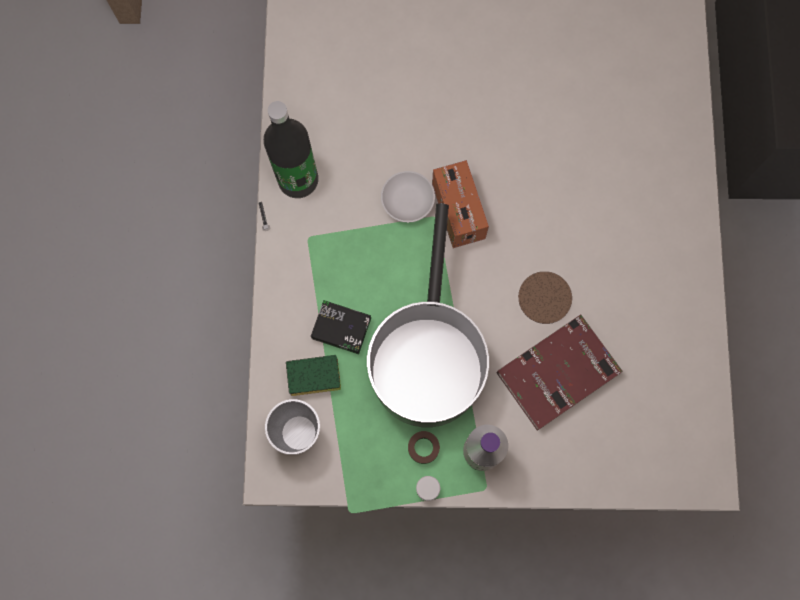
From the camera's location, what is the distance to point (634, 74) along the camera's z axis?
1854mm

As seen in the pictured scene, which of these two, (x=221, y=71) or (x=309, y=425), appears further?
(x=221, y=71)

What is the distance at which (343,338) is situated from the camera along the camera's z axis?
1708 millimetres

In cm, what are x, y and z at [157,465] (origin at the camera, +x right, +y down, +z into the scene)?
(-58.2, 39.7, 234.9)

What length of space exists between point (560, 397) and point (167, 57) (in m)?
1.51

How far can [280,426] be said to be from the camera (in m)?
1.68

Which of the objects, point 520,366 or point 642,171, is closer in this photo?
point 520,366

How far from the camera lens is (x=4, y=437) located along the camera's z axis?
2.37 m

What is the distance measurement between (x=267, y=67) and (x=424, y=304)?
22.88 inches

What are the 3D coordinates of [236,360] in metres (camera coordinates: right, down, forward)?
(-0.402, 0.149, 2.408)

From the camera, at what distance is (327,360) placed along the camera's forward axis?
1695 mm

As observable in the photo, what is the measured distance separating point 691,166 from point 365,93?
0.62 metres

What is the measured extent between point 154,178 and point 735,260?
1.49 metres

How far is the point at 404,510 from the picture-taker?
2.32m

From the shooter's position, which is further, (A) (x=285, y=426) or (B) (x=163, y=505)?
(B) (x=163, y=505)

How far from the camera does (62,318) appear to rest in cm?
243.6

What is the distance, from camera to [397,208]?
5.871 feet
